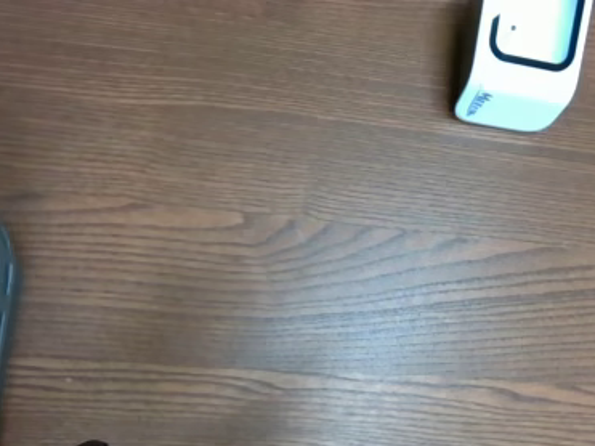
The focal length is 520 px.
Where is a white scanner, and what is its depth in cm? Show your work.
Pixel: (523, 48)
Edges: (466, 51), (579, 69)
Apparent span = sqrt((579 - 466)**2 + (69 - 51)**2) = 114 px
Physical span ~ 9.1 cm
Distance = focal length * physical span / apparent span = 520 * 9.1 / 114 = 41.5 cm
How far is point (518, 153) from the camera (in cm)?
47.1
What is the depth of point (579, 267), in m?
0.466
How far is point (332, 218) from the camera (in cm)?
43.1
